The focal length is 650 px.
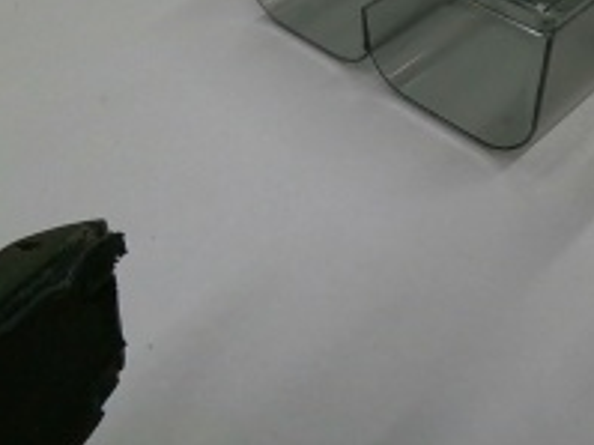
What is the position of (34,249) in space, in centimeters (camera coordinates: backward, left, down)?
(-8.5, 3.2, 0.3)

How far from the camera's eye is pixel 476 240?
162 mm

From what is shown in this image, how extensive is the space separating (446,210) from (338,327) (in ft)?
0.144

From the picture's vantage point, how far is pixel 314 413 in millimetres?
141

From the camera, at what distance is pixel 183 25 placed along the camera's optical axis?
0.241 metres

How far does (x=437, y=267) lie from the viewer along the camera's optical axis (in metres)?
0.159

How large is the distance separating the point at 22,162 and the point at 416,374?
13.6 centimetres

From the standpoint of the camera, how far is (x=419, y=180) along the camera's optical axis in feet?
0.584

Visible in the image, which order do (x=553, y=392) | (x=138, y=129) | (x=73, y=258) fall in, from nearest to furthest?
(x=73, y=258), (x=553, y=392), (x=138, y=129)

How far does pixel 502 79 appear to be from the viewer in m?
0.157

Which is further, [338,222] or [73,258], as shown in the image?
[338,222]

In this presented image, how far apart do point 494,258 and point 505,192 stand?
0.022 m

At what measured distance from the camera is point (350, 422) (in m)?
0.139

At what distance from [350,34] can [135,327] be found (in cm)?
10.7

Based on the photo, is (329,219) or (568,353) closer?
(568,353)

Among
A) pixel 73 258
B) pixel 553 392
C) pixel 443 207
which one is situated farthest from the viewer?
pixel 443 207

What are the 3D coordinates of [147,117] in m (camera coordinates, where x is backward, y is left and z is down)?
(-0.212, 0.046, -0.033)

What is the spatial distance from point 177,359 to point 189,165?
0.207 feet

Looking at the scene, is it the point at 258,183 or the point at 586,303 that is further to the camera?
the point at 258,183

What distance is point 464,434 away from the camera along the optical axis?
0.132 meters

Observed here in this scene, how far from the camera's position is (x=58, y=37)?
24.7cm

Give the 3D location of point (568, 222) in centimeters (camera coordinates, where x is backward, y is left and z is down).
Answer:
(-16.1, -7.1, 0.0)

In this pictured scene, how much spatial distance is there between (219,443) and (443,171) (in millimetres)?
92
